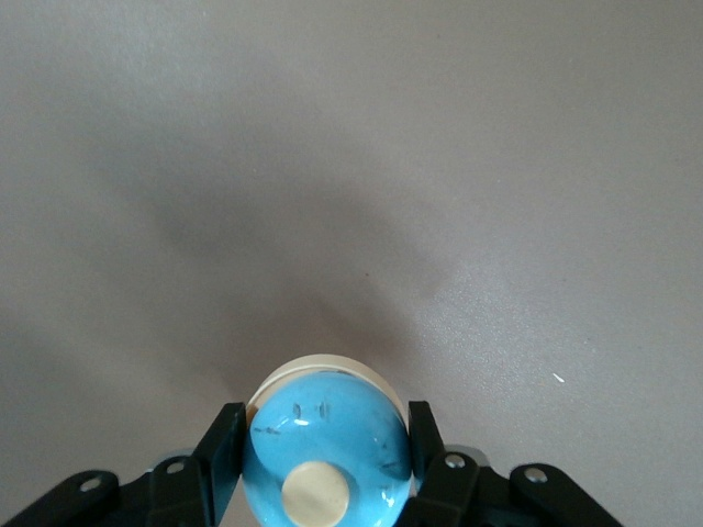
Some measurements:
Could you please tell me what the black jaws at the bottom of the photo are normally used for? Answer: Gripping and holding objects.
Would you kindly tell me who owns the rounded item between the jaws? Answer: Sorry, the photo can't show that.
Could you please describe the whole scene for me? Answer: A black two-fingered gripper reaches in from the bottom edge, with a shiny, rounded blue and cream object between its fingers. Behind it is a plain greyish surface with a soft, dark shadow and a small white fleck on the right.
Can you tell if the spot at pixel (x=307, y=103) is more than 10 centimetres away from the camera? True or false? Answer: true
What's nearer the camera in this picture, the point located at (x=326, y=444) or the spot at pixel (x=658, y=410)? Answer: point located at (x=326, y=444)
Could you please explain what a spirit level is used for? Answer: A spirit level is used to check whether a surface is perfectly horizontal or vertical.
